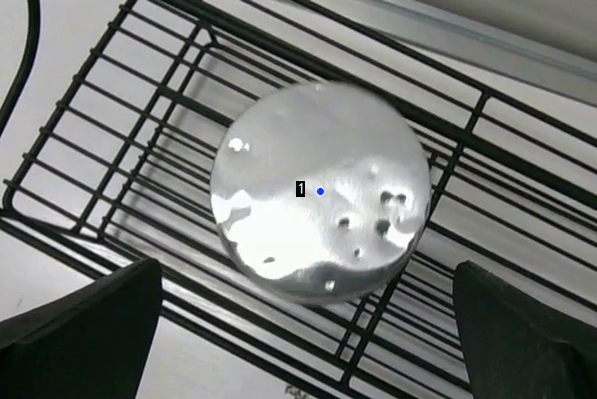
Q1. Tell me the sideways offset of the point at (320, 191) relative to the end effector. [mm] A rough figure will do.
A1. 5 mm right.

